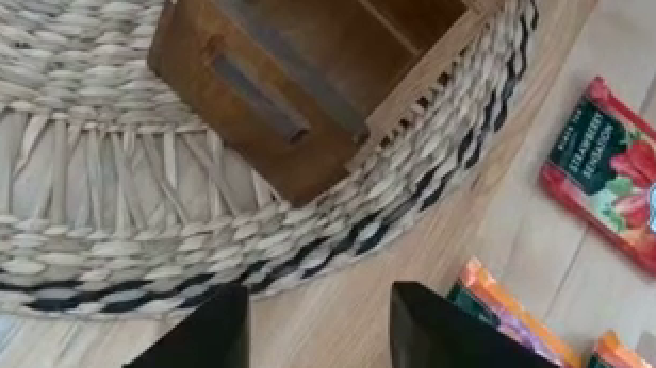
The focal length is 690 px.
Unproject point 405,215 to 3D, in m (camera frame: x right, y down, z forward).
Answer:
(0.029, 0.013, 0.273)

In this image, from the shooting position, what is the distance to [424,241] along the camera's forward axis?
0.278 metres

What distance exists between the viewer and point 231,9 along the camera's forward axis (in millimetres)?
194

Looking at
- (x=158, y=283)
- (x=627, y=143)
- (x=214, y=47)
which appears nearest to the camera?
(x=214, y=47)

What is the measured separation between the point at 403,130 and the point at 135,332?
0.432 feet

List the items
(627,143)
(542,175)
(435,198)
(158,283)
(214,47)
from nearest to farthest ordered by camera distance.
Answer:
(214,47) → (158,283) → (435,198) → (542,175) → (627,143)

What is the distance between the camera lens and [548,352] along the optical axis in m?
0.282

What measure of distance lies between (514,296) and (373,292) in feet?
0.205

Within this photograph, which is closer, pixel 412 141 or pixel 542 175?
pixel 412 141

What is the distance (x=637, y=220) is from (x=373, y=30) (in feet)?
0.479

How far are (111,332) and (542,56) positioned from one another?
225 millimetres

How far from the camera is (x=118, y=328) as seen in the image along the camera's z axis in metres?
0.225

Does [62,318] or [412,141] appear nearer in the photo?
[62,318]

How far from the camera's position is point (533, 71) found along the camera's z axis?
0.322 m

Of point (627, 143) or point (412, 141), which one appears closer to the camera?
point (412, 141)

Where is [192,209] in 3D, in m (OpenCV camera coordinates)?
(-0.049, 0.009, 0.243)

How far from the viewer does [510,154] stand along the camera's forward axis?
305 mm

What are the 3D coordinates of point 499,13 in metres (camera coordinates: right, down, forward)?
(0.075, -0.076, 0.318)

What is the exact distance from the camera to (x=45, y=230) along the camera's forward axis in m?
0.220

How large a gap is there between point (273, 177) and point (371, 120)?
4.7 cm

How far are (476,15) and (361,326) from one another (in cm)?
11.9

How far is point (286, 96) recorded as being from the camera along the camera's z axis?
8.06 inches

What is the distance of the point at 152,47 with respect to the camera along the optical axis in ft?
0.768
